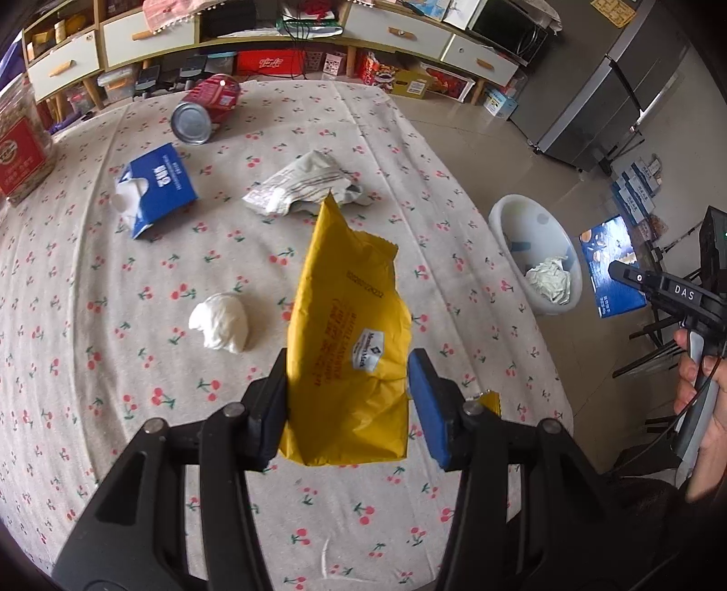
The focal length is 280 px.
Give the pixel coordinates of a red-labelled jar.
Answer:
[20, 150]

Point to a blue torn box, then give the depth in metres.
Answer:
(156, 188), 0.180 metres

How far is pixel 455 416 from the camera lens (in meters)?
0.073

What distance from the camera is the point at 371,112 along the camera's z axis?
320 mm

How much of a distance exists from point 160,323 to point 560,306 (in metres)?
0.421

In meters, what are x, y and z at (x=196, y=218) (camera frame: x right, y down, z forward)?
(-0.128, -0.055, 0.200)

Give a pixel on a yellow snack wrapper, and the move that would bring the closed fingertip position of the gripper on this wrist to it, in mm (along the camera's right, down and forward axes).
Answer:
[349, 328], offset (-1, -16, -10)

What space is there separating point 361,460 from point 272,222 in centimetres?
18.0

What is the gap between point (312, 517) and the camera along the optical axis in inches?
5.18

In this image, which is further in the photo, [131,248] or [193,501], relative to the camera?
[131,248]

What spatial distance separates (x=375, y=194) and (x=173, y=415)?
248mm

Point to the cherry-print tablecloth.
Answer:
(91, 409)

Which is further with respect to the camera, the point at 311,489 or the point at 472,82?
the point at 472,82

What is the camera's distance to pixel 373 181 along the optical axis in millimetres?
262

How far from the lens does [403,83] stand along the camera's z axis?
96.9 centimetres

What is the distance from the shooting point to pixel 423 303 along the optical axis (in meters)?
0.217

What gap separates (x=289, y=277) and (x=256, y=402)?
12.9cm

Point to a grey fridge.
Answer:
(603, 90)

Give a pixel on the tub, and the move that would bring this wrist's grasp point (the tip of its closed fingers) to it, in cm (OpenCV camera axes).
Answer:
(508, 222), offset (25.8, -13.8, 27.0)

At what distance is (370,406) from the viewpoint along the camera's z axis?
0.117 metres

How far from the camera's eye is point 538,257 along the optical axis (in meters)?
0.413

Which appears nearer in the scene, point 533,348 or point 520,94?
point 533,348

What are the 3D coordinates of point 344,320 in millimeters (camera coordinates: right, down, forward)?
(-3, 15, 118)
